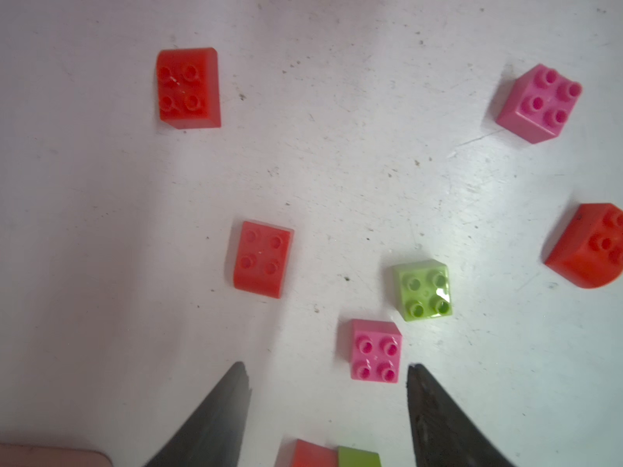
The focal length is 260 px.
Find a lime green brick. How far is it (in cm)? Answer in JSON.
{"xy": [421, 278], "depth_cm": 16.9}
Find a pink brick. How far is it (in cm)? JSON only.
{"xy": [543, 98], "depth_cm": 15.6}
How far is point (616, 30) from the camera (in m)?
0.175
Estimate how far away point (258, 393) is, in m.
0.194
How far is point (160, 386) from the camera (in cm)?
19.4
